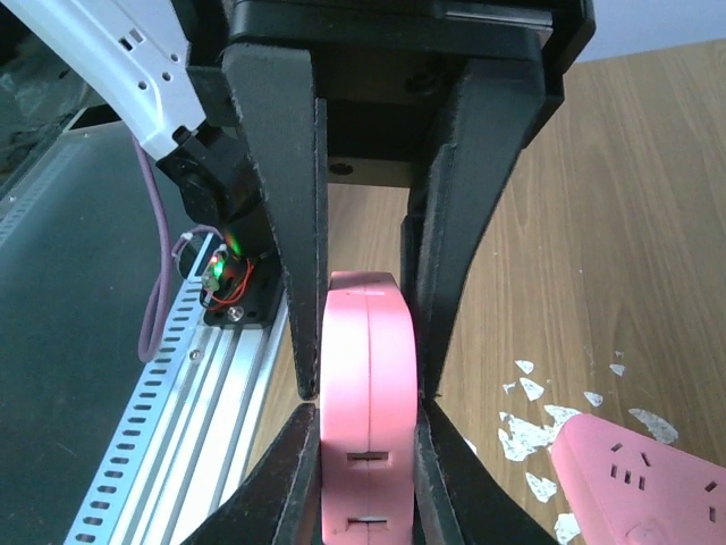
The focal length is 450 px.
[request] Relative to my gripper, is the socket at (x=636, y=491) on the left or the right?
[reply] To reach the socket at (x=636, y=491), the hand has to go right.
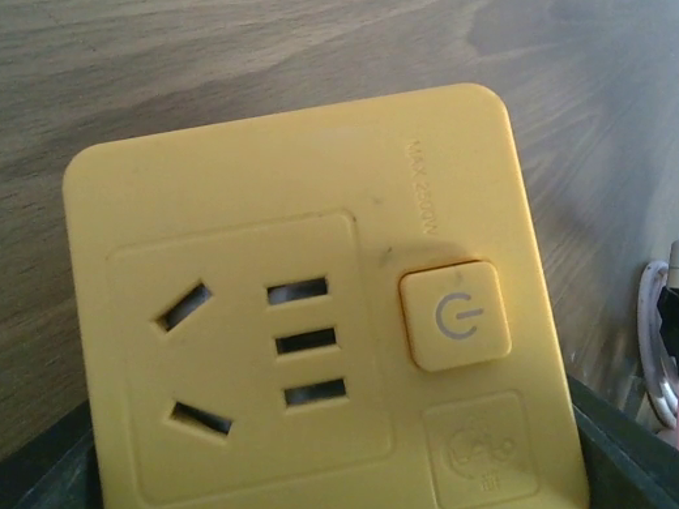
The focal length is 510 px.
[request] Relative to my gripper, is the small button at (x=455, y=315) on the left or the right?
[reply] To reach the small button at (x=455, y=315), the hand has to go right.
